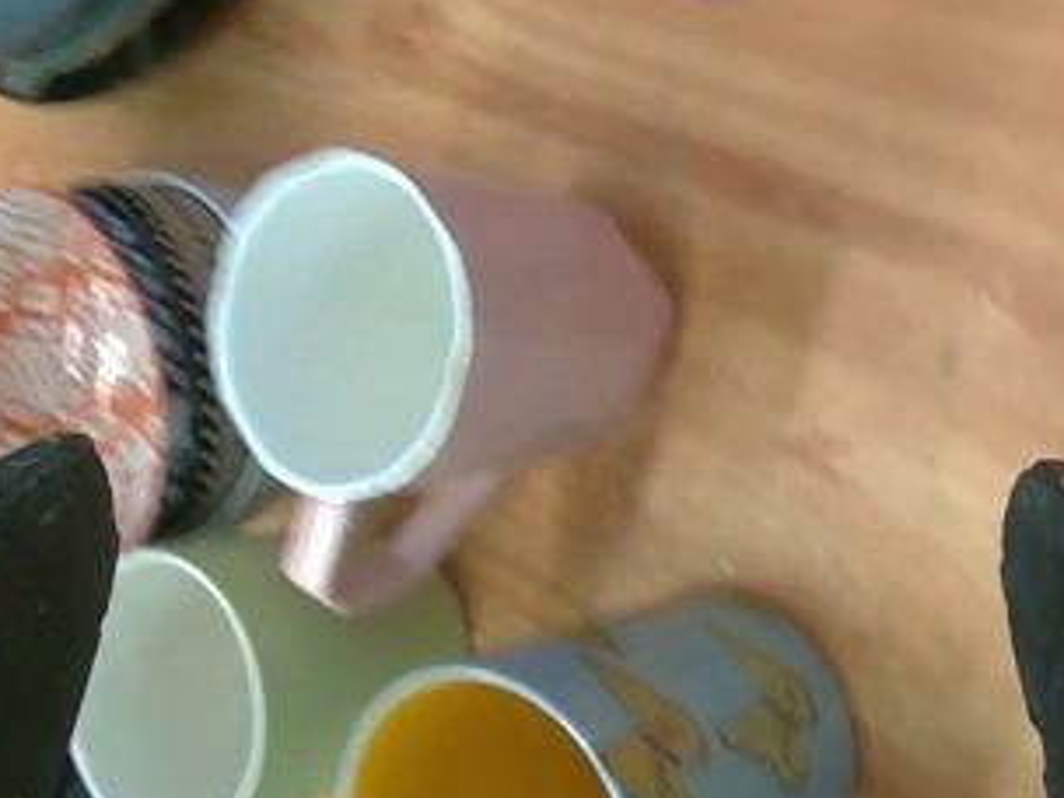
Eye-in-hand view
Operator: If the handle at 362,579 tows the butterfly-print mug at 642,757 behind it, which way is the pair heading in the image, left or right?
Robot: left
Operator: Scanning the image from right to left, is the handle passed before the butterfly-print mug at 642,757?
Robot: no
